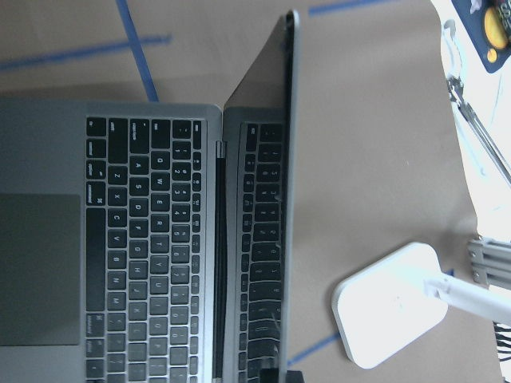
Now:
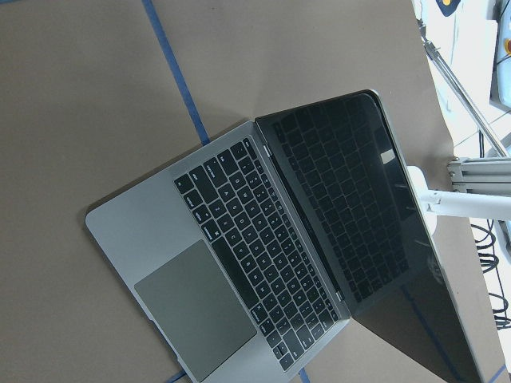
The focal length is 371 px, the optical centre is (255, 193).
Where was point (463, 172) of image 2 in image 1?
[484, 255]
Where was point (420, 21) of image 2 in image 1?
[457, 79]
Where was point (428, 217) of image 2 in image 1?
[435, 303]
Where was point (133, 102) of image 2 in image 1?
hidden
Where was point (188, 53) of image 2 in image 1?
hidden
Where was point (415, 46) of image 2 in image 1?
[443, 113]
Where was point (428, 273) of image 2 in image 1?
out of view
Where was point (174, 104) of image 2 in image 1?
hidden
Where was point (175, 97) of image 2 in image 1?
hidden
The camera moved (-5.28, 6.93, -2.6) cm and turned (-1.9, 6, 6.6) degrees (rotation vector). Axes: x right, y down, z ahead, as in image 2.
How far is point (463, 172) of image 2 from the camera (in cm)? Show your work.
In image 1: (484, 255)
Lens distortion: small
Without the rotation = (484, 255) rotated by (1.9, -6, -6.6) degrees = (437, 216)
Disparity in y = 216 - 172 = 44 px
Pixels from centre = 216 - 193 = 23 px
Depth = (focal length × move down - pixels from centre × move ahead) / disparity = (371 × 6.93 - 23 × (-2.6)) / 44 = (2571.03 - (-59.8)) / 44 = 2630.83 / 44 = 59.8 cm
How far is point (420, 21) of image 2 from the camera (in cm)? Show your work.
In image 1: (457, 79)
Lens distortion: small
Without the rotation = (457, 79) rotated by (1.9, -6, -6.6) degrees = (397, 52)
Disparity in y = 52 - 21 = 31 px
Pixels from centre = 52 - 193 = -141 px
Depth = (focal length × move down - pixels from centre × move ahead) / disparity = (371 × 6.93 - (-141) × (-2.6)) / 31 = (2571.03 - 366.6) / 31 = 2204.43 / 31 = 71.1 cm
